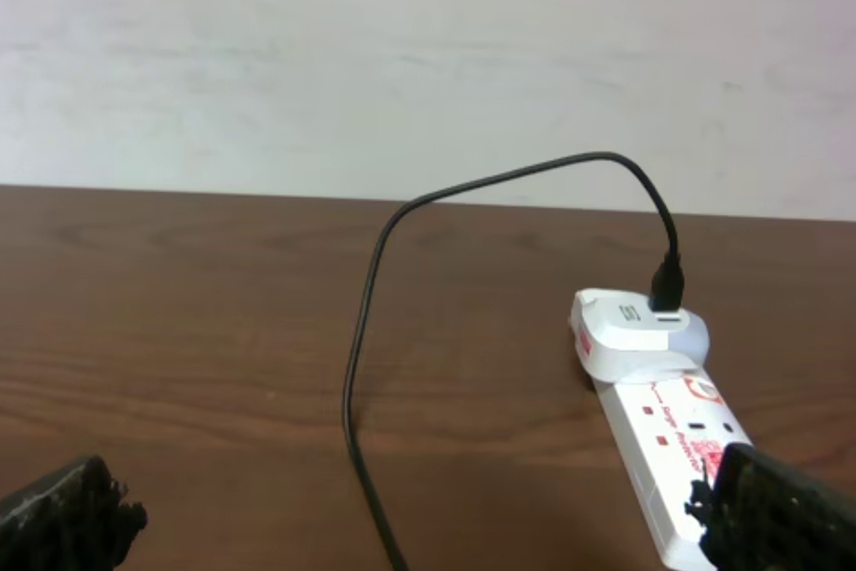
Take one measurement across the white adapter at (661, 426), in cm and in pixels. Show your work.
Physical span ≈ 6.6 cm
Edges: (617, 445), (725, 401)
Apparent span = sqrt((725 - 617)^2 + (445 - 401)^2) = 117 px
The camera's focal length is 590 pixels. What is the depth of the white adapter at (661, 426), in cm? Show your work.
Depth = focal length * physical span / apparent span = 590 * 6.6 / 117 = 33.3 cm
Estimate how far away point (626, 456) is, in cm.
31.5
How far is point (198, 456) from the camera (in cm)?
31.6
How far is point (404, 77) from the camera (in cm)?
56.4
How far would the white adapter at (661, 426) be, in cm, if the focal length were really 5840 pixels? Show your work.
Depth = focal length * physical span / apparent span = 5840 * 6.6 / 117 = 329.4 cm
